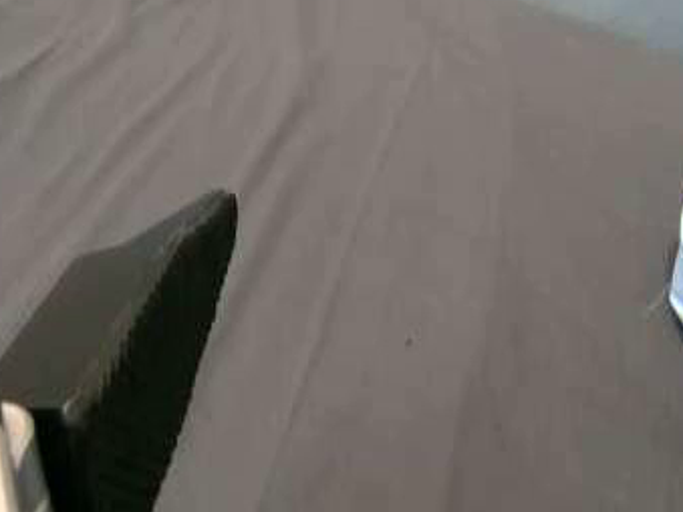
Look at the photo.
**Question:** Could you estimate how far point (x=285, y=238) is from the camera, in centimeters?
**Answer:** 34.1 cm

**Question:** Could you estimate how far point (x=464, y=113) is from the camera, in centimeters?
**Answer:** 43.1 cm

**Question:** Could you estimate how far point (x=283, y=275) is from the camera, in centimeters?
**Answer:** 32.5 cm

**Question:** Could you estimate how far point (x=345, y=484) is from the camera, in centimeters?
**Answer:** 25.8 cm

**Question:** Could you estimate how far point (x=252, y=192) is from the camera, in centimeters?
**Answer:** 36.2 cm

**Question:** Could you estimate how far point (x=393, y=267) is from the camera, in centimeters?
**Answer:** 33.4 cm

